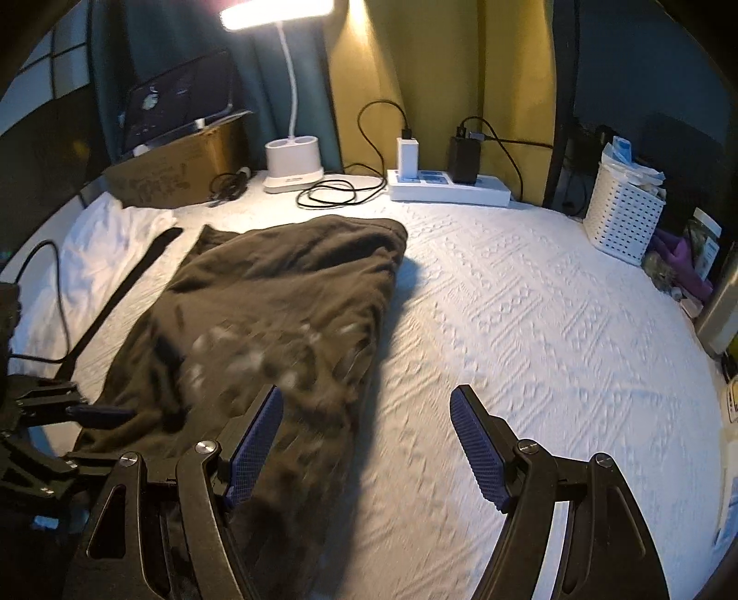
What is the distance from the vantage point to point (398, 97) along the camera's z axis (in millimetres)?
317

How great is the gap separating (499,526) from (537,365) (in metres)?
0.126

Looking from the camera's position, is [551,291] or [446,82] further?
[446,82]

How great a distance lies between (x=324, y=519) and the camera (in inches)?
4.88

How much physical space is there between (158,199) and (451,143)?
517 millimetres

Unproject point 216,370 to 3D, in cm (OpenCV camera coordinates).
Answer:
(-10.5, 3.8, 17.5)

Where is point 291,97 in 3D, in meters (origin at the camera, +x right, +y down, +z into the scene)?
(-0.125, -0.364, 0.356)

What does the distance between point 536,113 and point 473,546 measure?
1.532 ft

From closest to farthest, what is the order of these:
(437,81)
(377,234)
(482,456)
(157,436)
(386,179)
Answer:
(482,456) → (157,436) → (377,234) → (437,81) → (386,179)

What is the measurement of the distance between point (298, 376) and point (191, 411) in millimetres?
83

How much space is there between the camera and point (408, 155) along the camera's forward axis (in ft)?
1.165

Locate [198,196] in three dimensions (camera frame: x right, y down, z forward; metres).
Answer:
(-0.300, -0.214, 0.408)

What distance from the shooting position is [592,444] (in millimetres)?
141

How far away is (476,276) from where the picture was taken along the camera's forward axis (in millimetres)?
266

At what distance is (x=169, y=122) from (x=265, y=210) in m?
0.280

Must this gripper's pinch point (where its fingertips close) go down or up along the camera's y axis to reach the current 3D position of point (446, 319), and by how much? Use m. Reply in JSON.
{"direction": "up", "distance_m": 0.034}

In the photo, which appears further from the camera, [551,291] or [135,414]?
[551,291]

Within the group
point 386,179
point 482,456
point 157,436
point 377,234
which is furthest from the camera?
point 386,179

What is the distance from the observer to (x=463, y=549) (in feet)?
0.375

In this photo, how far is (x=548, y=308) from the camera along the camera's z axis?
23.3cm

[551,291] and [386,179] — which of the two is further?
[386,179]

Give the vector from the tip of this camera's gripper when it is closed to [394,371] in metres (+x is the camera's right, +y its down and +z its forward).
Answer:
(0.018, 0.003, 0.071)

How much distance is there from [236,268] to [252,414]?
7.51 inches

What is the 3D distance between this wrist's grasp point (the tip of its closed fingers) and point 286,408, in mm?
54

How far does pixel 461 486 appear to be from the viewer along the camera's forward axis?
0.141 meters

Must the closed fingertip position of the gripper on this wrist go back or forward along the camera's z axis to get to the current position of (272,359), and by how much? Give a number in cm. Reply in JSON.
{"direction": "forward", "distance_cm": 5.1}

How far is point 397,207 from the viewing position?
0.370 meters
